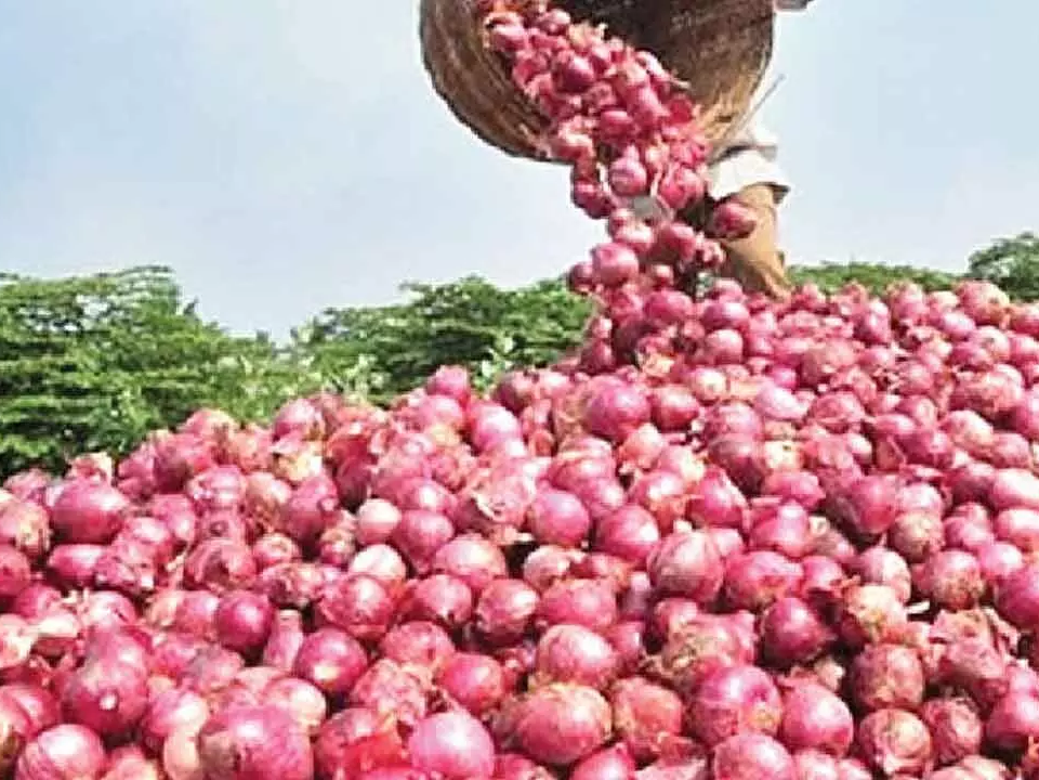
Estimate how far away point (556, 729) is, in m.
1.354
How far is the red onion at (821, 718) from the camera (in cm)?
138.3
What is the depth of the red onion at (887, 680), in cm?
141.7
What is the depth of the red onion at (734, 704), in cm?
136.7
